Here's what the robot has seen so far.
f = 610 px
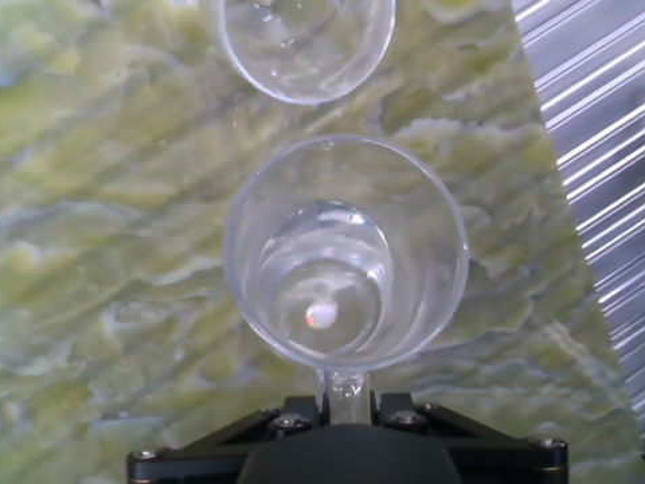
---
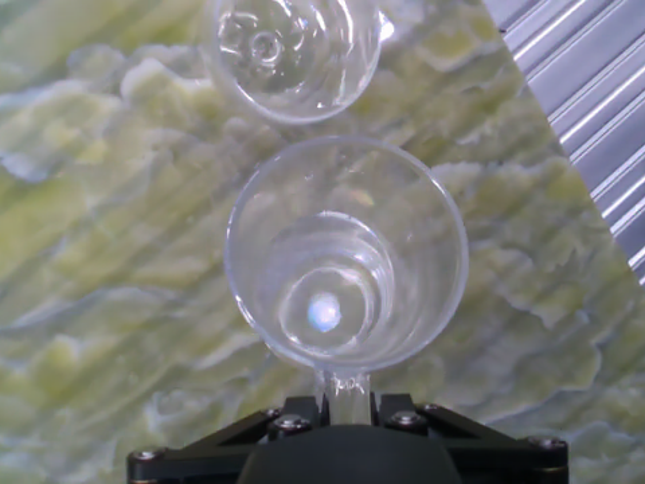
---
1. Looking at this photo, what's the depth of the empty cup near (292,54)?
about 40.9 centimetres
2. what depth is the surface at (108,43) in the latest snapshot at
about 38.5 centimetres
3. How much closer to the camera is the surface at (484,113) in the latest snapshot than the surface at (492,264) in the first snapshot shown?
8.7 centimetres
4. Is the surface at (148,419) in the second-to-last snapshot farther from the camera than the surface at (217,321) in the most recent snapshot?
yep
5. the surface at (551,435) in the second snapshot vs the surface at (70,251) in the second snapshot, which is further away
the surface at (551,435) in the second snapshot
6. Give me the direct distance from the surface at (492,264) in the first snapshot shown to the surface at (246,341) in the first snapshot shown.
about 23.0 centimetres
